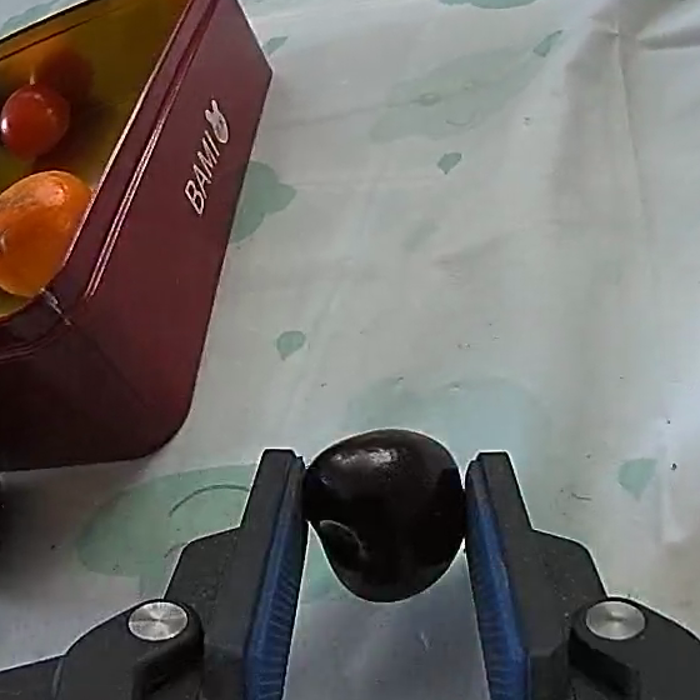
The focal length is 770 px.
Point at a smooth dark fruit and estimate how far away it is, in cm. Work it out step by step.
Location: (385, 514)
Opposite edges: (323, 547), (460, 473)
Size in pixels = √((460 − 323)² + (547 − 473)²) = 156 px
Actual size ≈ 2.4 cm
Distance from the camera = focal length × actual size ÷ size in pixels = 770 × 2.4 ÷ 156 = 11.8 cm
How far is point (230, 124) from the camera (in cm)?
23.8
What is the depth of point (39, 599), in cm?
15.5
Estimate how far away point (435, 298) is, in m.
0.177
